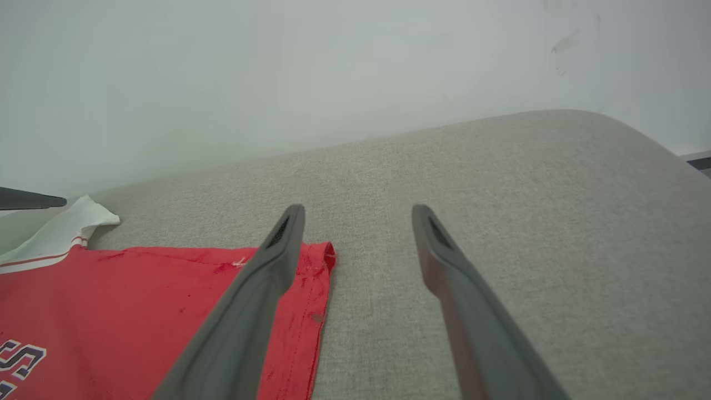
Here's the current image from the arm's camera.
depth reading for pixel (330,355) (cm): 16.5
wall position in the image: (278,67)
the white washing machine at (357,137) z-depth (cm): Not in frame
